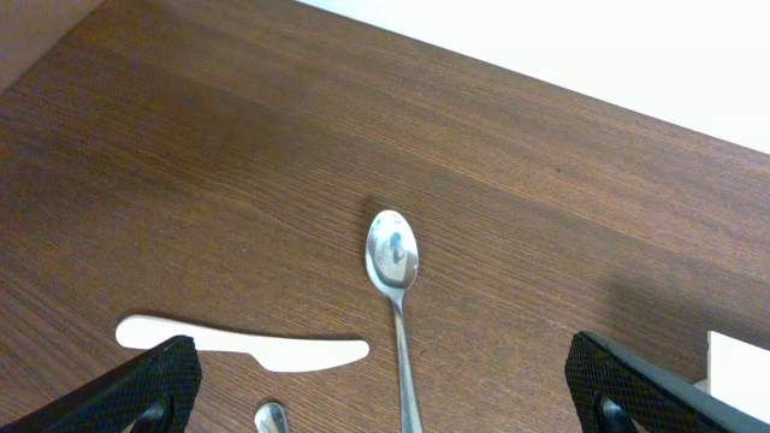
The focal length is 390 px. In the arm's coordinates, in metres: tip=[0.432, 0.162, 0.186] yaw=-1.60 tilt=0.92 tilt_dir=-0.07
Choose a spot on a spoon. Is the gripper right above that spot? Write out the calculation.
Spoon: pixel (391, 256)
Where the gripper would land: (368, 393)
Error right in the image ≈ 0.013 m
Error up in the image ≈ 0.094 m
Image right, in the arm's axes = (cos(yaw), sin(yaw)) = (cos(-1.60), sin(-1.60)) = (-0.029, -1.000)
Image up, in the arm's axes = (-sin(yaw), cos(yaw)) = (1.000, -0.029)
Move = error right * image right + error up * image up = 0.013 * (-0.029, -1.000) + 0.094 * (1.000, -0.029) = (0.094, -0.016) m
Goal = tip + move = (0.432, 0.162) + (0.094, -0.016) = (0.526, 0.146) m
Length of the move = sqrt(0.094^2 + (-0.016)^2) = 0.095 m
Lined up (within 0.02 m)? 0.095 >= 0.02, so no
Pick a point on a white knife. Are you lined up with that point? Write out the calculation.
White knife: pixel (290, 355)
Where the gripper would land: (368, 393)
Error right in the image ≈ -0.057 m
Error up in the image ≈ 0.024 m
Image right, in the arm's axes = (cos(yaw), sin(yaw)) = (cos(-1.60), sin(-1.60)) = (-0.029, -1.000)
Image up, in the arm's axes = (-sin(yaw), cos(yaw)) = (1.000, -0.029)
Move = error right * image right + error up * image up = -0.057 * (-0.029, -1.000) + 0.024 * (1.000, -0.029) = (0.026, 0.056) m
Goal = tip + move = (0.432, 0.162) + (0.026, 0.056) = (0.458, 0.218) m
Length of the move = sqrt(0.026^2 + 0.056^2) = 0.062 m
Lined up (within 0.02 m)? 0.062 >= 0.02, so no
